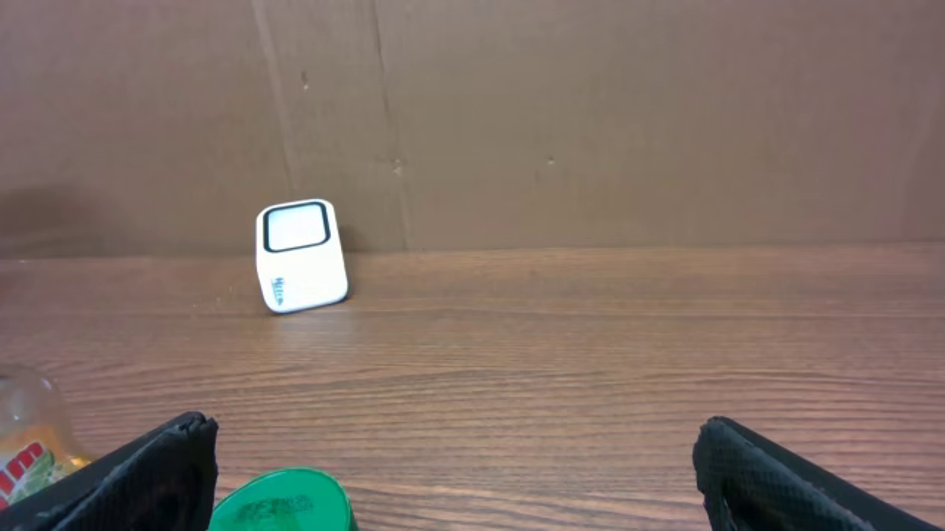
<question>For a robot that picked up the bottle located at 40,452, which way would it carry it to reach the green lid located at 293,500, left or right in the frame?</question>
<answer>right</answer>
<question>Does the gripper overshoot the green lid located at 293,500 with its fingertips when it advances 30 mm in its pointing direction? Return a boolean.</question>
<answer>False</answer>
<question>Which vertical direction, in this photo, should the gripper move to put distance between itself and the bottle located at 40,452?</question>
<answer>up</answer>
